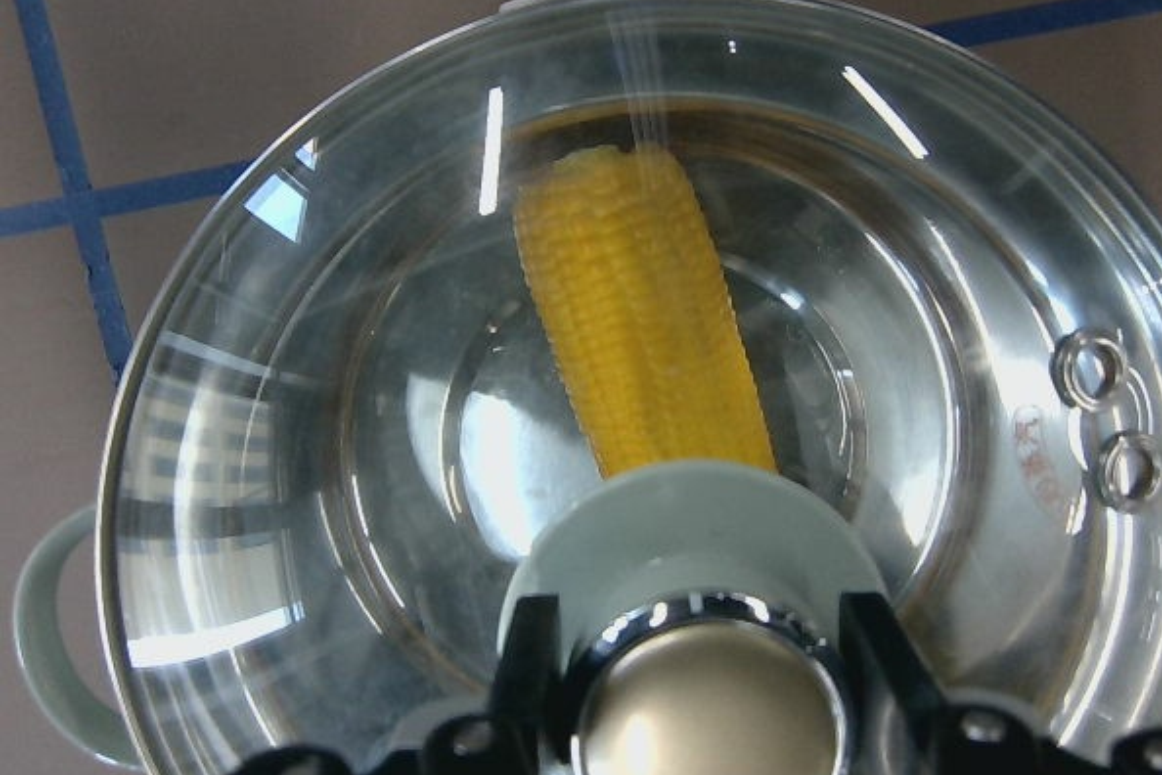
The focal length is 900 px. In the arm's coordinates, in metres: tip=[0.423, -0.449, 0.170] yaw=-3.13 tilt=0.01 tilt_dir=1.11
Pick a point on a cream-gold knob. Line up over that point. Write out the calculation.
Cream-gold knob: at (713, 701)
Going straight down, the gripper lands at: (699, 643)
Gap right in the image: about 0.000 m
Gap up in the image: about 0.005 m (as if seen from straight overhead; perspective puts the point's pixel below the landing spot)
Image right, in the arm's axes = (cos(yaw), sin(yaw)) = (cos(-3.13), sin(-3.13)) = (-1.000, -0.012)
Image up, in the arm's axes = (-sin(yaw), cos(yaw)) = (0.012, -1.000)
Move = gap right * image right + gap up * image up = 0.000 * (-1.000, -0.012) + 0.005 * (0.012, -1.000) = (0.000, -0.005) m
Target = tip + move = (0.423, -0.449) + (0.000, -0.005) = (0.423, -0.454) m
Length of the move = sqrt(0.000^2 + (-0.005)^2) = 0.005 m
Lined up to begin with (within 0.02 m)? 0.005 < 0.02, so yes
